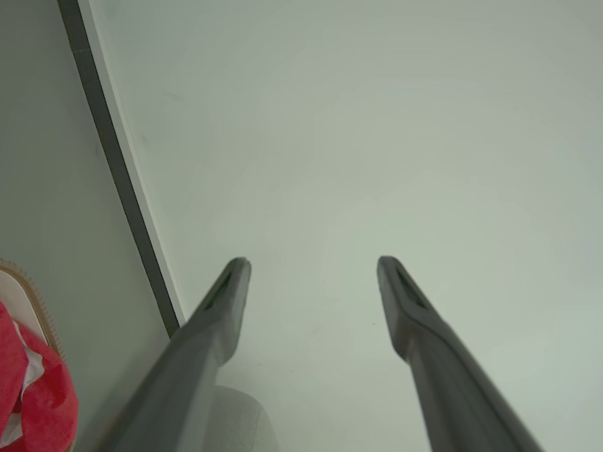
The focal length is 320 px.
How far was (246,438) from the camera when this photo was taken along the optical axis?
60.6 cm

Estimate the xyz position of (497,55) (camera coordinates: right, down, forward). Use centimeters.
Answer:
(37.0, -32.2, 59.0)

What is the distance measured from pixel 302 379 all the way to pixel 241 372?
0.19 meters

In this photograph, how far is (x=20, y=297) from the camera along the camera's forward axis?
14.26 inches

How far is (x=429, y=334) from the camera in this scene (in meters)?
0.07

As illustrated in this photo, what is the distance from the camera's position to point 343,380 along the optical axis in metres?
0.94

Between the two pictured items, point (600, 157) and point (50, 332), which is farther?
point (600, 157)

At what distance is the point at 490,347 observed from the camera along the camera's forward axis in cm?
85.3

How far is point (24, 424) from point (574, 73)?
1.02 m

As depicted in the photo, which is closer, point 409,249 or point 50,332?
point 50,332

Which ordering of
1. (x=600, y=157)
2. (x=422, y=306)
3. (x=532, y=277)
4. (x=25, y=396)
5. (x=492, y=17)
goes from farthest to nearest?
1. (x=532, y=277)
2. (x=600, y=157)
3. (x=492, y=17)
4. (x=25, y=396)
5. (x=422, y=306)

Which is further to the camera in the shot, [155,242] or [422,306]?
[155,242]

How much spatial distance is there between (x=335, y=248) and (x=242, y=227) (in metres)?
0.23

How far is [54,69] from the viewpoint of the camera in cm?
59.1

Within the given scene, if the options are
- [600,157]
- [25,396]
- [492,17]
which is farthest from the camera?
[600,157]

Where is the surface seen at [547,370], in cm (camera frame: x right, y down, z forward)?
(72.6, 42.8, 87.2)

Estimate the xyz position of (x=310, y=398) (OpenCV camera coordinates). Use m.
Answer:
(0.031, 0.558, 0.984)

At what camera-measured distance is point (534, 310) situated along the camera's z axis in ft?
2.61

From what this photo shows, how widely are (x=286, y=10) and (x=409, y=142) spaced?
34.5cm

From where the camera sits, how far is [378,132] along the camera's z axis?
2.164 feet

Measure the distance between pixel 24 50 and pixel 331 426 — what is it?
1246mm

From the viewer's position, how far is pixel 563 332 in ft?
2.67

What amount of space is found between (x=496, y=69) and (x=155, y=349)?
1.04 meters
